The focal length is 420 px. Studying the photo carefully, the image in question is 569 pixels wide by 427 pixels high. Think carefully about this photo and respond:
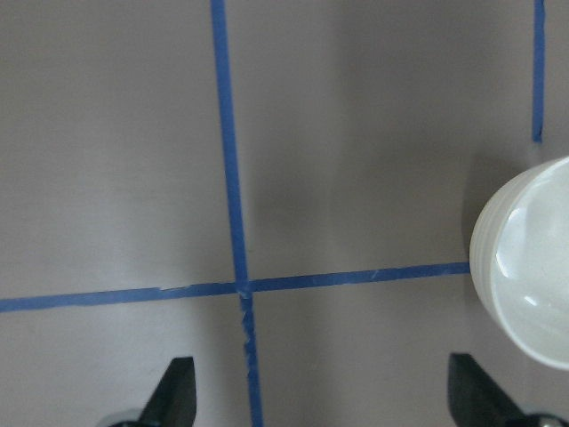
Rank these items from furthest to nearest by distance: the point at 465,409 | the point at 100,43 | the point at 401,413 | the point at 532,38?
the point at 401,413 > the point at 532,38 > the point at 100,43 > the point at 465,409

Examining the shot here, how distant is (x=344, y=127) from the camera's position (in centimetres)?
30.3

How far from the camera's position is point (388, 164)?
0.312 meters

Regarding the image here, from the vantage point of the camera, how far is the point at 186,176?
0.973ft

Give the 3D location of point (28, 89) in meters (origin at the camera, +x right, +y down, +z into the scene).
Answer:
(-0.174, -0.081, 0.274)

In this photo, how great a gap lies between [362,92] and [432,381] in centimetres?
24.5

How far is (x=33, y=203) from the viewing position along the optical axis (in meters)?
0.288

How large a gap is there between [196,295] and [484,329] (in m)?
0.240

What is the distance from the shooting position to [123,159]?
0.950ft

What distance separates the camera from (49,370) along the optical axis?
0.312 meters

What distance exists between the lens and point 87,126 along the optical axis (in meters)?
0.283

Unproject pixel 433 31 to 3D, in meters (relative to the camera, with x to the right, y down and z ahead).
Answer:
(0.100, -0.128, 0.294)

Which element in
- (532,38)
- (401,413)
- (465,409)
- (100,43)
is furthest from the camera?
(401,413)

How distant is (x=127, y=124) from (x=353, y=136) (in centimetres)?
15.9

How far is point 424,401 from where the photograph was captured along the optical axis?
356 millimetres

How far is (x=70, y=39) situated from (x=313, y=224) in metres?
0.207

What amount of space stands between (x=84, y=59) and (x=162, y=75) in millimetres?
50

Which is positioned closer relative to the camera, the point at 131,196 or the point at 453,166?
the point at 131,196

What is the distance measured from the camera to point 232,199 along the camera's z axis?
30.5cm

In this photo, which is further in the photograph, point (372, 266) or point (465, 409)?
point (372, 266)

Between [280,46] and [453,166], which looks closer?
[280,46]

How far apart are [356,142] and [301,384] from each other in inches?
7.81

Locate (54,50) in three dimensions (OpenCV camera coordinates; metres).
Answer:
(-0.155, -0.106, 0.271)
